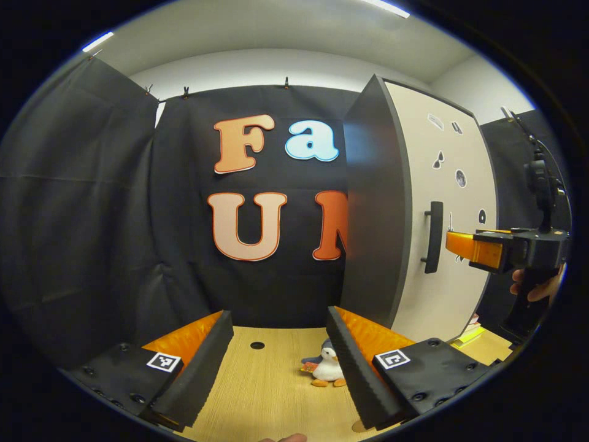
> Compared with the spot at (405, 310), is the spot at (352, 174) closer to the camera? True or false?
false
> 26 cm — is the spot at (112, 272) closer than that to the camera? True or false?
false
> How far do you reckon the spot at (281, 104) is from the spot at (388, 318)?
about 108.5 cm
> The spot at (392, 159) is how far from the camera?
about 35.9 cm
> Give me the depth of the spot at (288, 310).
about 81.5 cm
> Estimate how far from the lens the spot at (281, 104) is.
about 84.7 cm
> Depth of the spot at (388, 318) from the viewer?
about 33.4 cm
